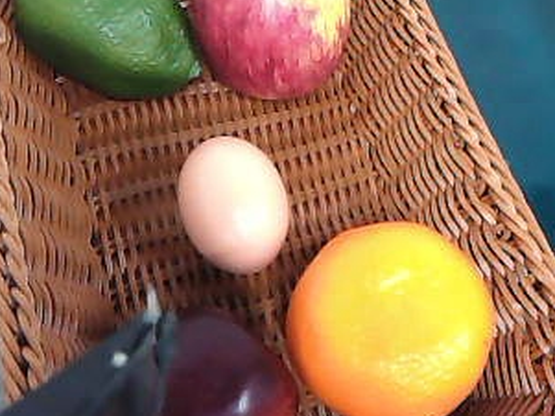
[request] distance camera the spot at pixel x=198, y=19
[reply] 37.0 centimeters
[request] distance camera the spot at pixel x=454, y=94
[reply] 35.1 centimeters
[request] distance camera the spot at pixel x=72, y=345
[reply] 32.0 centimeters
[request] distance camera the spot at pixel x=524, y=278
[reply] 32.1 centimeters
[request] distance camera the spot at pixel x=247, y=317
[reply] 35.9 centimeters
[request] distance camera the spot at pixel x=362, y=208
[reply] 38.5 centimeters
